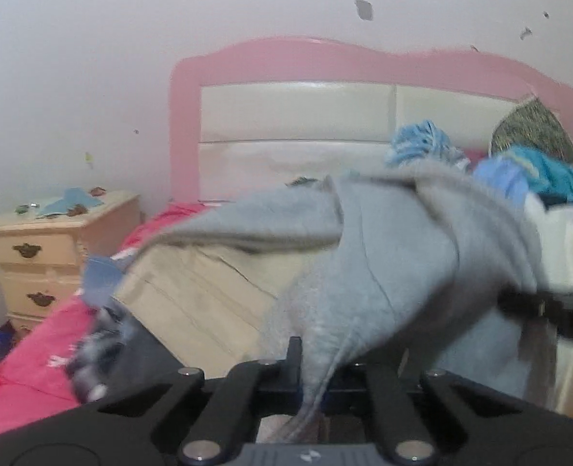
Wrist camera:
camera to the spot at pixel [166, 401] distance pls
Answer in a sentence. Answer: Its depth is about 0.075 metres.
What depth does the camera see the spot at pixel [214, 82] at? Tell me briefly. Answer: Maybe 1.094 metres.
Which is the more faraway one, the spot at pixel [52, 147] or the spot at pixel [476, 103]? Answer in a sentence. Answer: That's the spot at pixel [52, 147].
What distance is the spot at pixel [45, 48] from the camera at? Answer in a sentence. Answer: Its depth is about 1.065 metres.
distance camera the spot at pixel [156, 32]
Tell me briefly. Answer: 1.075 metres.
